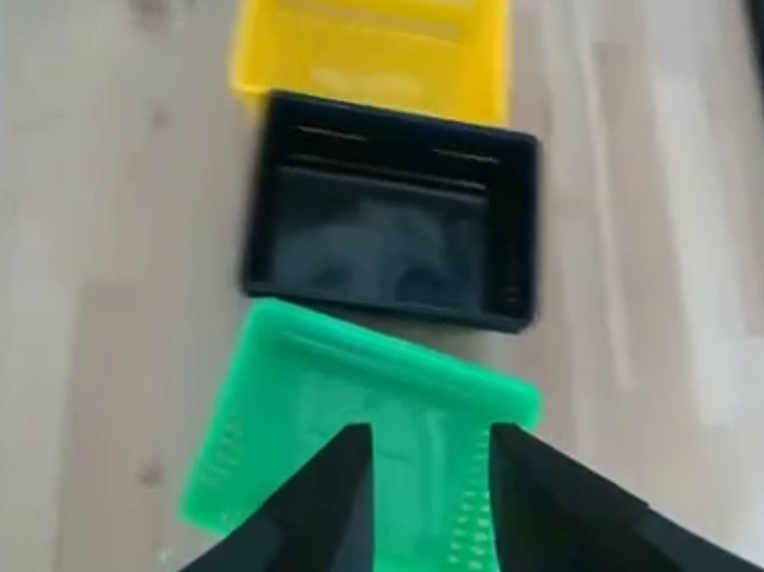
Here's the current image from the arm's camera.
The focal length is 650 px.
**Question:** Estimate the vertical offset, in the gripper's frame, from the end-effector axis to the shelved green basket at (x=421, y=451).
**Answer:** 12.6 cm down

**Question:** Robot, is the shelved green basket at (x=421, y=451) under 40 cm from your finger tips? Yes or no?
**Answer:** yes

